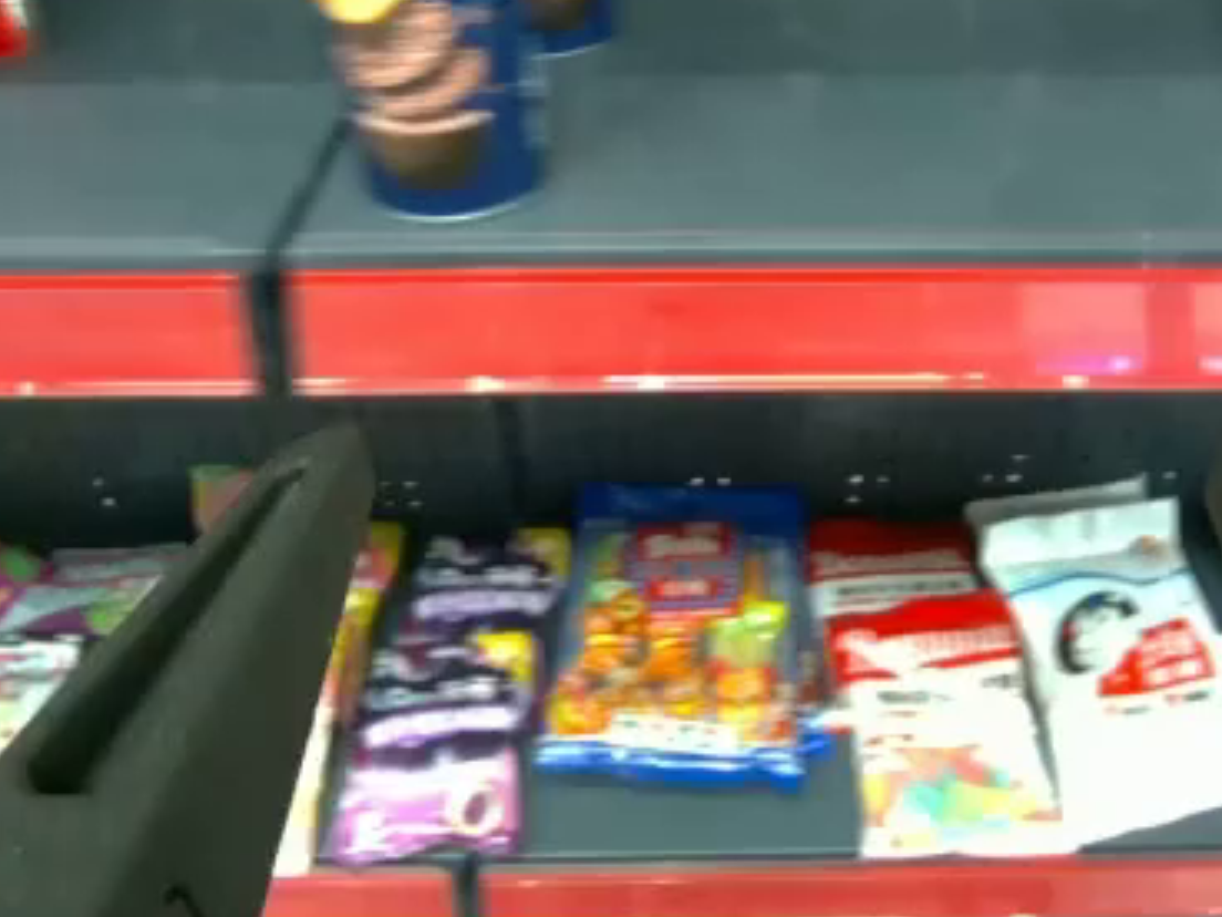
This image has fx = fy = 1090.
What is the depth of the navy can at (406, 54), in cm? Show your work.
True size ≈ 5.8 cm
Opposite edges: (338, 65), (525, 37)
Size in pixels = √((525 − 338)² + (65 − 37)²) = 189 px
Distance = focal length × true size / size in pixels = 1090 × 5.8 / 189 = 33.4 cm
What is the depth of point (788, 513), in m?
0.793
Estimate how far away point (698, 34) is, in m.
0.488
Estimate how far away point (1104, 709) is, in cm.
68.1
